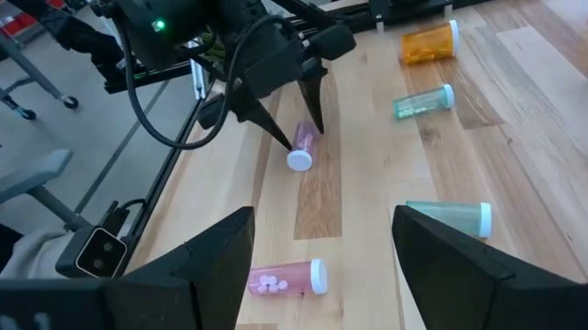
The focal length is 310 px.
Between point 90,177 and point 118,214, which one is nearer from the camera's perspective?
point 118,214

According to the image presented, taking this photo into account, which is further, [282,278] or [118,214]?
[118,214]

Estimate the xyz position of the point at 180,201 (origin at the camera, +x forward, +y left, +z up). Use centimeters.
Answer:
(37.0, 13.7, -4.4)

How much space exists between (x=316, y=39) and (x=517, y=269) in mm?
297

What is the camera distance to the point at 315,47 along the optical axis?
0.319 m

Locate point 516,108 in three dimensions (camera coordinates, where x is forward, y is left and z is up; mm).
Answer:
(315, -234, 60)

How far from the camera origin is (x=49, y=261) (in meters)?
0.620

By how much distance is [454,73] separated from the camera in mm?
384

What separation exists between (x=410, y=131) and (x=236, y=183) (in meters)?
0.208

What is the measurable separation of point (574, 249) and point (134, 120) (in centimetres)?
271.4

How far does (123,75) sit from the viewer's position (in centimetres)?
64.8

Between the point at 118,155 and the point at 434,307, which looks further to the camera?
the point at 118,155

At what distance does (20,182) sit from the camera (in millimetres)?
667

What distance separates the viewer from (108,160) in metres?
2.133

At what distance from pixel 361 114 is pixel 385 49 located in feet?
0.522

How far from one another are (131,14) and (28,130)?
363.1cm

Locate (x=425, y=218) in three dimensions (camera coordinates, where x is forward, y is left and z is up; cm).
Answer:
(9.1, -4.0, -1.6)

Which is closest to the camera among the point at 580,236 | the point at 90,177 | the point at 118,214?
the point at 580,236

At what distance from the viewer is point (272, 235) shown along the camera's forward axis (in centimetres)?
29.7

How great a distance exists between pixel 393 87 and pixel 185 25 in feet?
0.865

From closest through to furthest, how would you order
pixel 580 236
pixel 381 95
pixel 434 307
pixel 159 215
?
pixel 434 307, pixel 580 236, pixel 159 215, pixel 381 95

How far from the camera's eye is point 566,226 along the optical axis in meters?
0.224

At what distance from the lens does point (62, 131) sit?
106.08 inches
